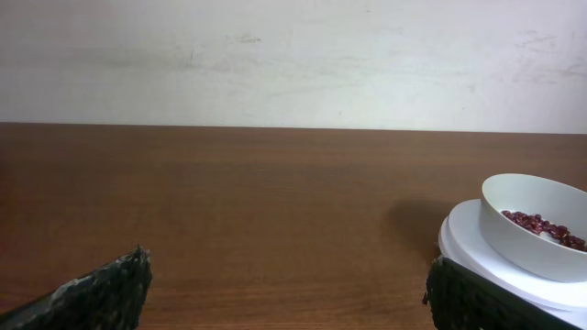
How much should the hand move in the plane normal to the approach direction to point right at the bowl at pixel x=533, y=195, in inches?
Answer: right: 10.4; down: 3.9
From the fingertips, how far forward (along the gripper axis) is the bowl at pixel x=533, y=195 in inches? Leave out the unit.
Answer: 8.1
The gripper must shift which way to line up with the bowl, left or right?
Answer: right
